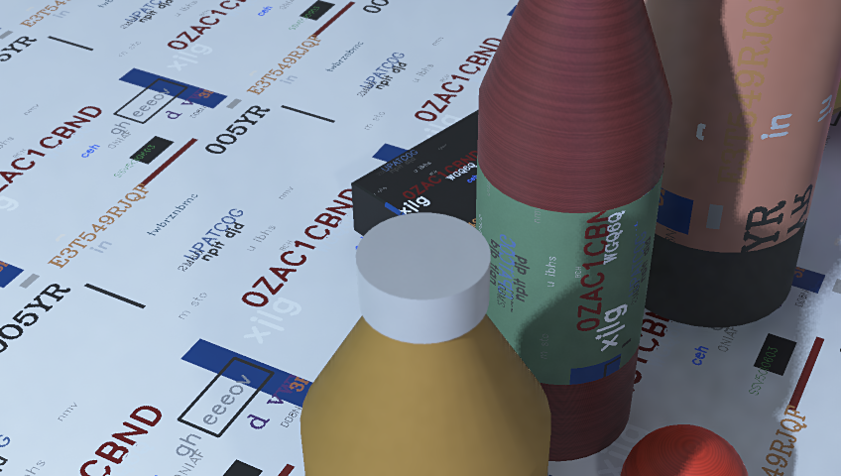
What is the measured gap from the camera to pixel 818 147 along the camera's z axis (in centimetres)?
46.8

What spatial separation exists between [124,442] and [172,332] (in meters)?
0.059

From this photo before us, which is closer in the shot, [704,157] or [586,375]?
[586,375]

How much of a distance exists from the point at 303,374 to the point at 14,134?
0.229 m

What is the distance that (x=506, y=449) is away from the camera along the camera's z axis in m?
0.291

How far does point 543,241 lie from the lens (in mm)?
391

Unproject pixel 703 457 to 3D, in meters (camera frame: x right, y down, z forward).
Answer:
(0.091, 0.070, 0.401)

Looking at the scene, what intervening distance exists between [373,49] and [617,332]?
1.002 feet

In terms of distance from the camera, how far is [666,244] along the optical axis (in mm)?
490

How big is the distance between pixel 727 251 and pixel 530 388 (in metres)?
0.203

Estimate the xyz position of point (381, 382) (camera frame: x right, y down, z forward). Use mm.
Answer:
(-9, 33, 284)

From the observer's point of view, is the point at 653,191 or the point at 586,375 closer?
the point at 653,191

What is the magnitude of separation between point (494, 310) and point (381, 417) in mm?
144

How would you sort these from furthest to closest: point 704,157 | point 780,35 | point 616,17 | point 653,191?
point 704,157 → point 780,35 → point 653,191 → point 616,17

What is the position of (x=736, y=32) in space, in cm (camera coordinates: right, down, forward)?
(10.7, -7.0, 42.3)

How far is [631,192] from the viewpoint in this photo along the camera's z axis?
38.3 cm

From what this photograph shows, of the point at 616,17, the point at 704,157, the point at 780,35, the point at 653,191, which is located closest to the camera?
the point at 616,17

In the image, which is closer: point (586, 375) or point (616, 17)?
point (616, 17)

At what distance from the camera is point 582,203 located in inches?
14.93

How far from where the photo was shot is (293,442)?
1.520 feet

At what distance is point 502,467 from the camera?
0.291m

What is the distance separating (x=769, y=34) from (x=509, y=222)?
0.371 feet

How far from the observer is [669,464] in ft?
1.315
